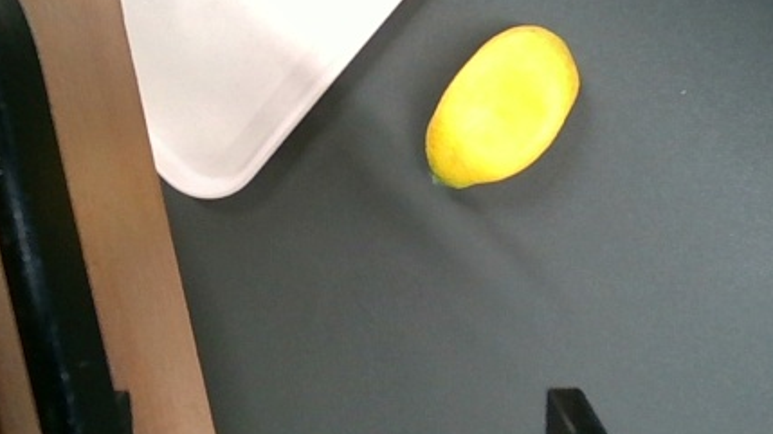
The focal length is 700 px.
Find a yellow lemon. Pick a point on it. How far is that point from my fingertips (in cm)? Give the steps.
Where the fingertips would meet: at (334, 401), depth ~ 15.5 cm
Yellow lemon: at (503, 108), depth ~ 31.2 cm
Forward = object depth - fingertip depth = 31.2 - 15.5 = 15.7 cm
Right of the fingertips ~ 6.6 cm
Down from the fingertips ~ -7.7 cm
Distance = sqrt(forward**2 + right**2 + down**2) = sqrt(15.7**2 + 6.6**2 + (-7.7)**2) = 18.7 cm
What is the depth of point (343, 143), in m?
0.370
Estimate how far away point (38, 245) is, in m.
0.107
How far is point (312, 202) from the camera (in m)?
0.377
